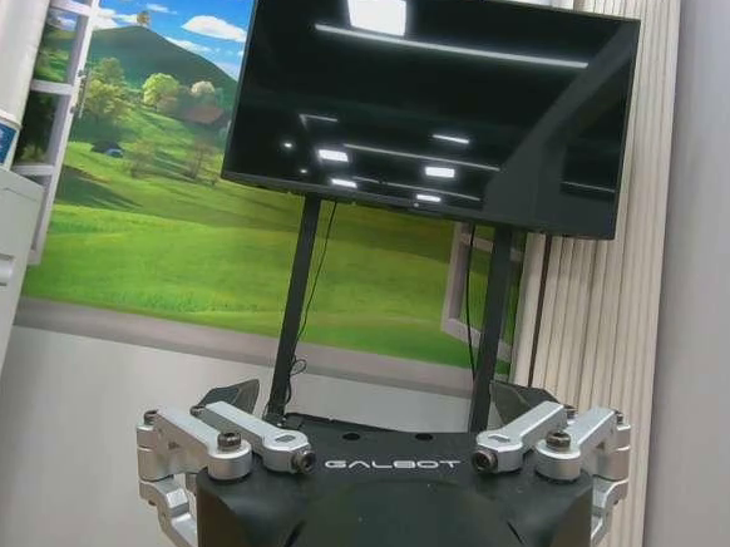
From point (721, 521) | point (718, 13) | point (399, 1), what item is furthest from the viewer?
point (718, 13)

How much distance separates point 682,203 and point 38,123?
72.60 inches

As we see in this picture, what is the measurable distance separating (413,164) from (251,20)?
0.547 meters

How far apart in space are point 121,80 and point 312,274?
819 millimetres

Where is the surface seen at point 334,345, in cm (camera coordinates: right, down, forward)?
(-8.8, 20.6, 139.3)

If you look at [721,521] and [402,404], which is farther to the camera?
[402,404]

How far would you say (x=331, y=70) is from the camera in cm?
121.4

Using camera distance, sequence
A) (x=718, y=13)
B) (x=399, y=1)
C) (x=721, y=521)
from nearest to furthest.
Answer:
(x=721, y=521), (x=399, y=1), (x=718, y=13)

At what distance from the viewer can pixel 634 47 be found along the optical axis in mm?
1233

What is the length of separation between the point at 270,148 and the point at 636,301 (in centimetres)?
102.5

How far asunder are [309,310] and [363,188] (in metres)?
0.407

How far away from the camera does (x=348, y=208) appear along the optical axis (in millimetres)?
1430

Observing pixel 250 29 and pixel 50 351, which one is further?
pixel 50 351

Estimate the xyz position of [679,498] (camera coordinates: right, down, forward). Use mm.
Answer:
(750, 538, 1178)

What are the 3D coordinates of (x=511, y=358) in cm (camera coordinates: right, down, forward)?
(41.3, 24.1, 140.0)

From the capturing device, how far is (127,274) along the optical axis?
4.549ft

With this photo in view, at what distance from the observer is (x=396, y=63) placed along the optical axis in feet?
4.003

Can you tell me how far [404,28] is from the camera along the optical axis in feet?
4.031

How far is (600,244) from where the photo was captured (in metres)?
1.322

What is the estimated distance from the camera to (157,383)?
1.361 metres

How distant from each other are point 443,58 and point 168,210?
86.1cm

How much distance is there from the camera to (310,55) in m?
1.216

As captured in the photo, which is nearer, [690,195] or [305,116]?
[305,116]
